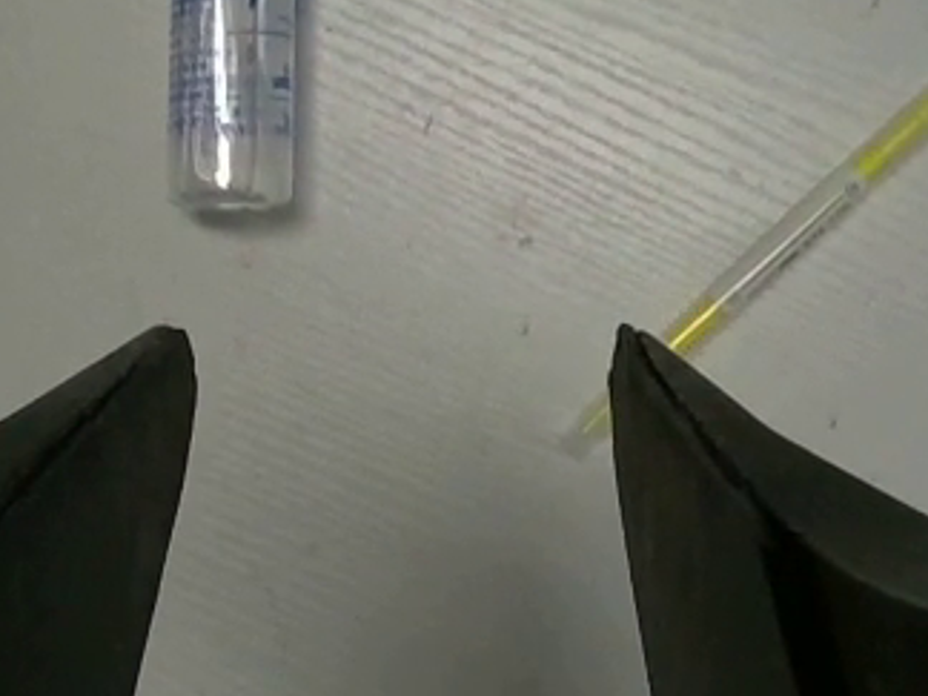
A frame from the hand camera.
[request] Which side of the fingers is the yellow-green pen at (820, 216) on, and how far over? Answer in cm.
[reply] Right by 10.2 centimetres
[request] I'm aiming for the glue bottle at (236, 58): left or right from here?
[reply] Left
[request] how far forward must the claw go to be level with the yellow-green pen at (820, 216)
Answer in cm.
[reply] Approx. 10.5 centimetres
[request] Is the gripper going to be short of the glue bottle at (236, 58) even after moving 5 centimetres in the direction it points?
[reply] Yes
